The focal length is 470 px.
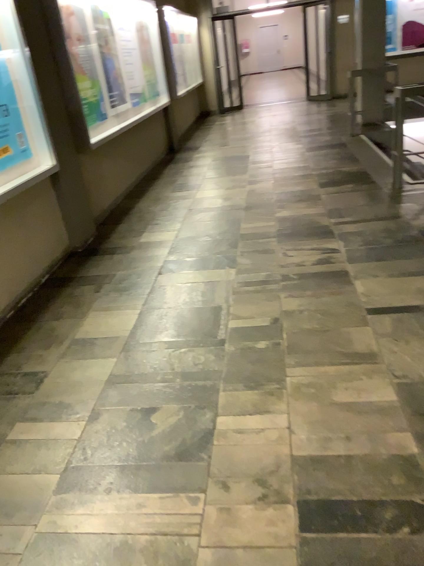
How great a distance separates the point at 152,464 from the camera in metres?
1.79

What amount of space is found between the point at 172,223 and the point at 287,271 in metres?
1.62

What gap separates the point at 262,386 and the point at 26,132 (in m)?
2.46

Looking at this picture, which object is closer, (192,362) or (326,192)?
(192,362)

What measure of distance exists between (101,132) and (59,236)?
1339mm

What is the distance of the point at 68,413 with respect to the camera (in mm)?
2129

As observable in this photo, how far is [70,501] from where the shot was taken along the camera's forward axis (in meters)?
1.68

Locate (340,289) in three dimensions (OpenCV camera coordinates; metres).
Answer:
(0.78, 0.08, 2.84)

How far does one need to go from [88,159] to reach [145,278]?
172 centimetres

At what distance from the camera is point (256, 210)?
4453 millimetres

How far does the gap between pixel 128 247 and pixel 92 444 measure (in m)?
2.29

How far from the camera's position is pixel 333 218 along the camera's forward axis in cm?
398

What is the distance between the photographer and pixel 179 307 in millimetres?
2922

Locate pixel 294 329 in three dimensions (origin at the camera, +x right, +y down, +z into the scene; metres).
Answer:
(0.45, 0.28, 2.53)

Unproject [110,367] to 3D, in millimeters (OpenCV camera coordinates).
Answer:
(-523, 468, 2430)

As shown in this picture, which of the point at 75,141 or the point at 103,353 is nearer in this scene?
the point at 103,353

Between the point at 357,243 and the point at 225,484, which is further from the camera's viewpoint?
the point at 357,243

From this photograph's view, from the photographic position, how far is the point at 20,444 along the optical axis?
78.2 inches

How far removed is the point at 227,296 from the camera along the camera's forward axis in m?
2.97

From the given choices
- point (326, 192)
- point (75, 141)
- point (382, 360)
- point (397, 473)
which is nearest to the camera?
point (397, 473)

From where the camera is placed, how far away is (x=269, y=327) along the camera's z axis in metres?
2.58

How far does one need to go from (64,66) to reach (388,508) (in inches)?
148

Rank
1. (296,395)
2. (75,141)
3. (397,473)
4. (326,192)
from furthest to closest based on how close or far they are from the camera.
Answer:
(326,192) → (75,141) → (296,395) → (397,473)
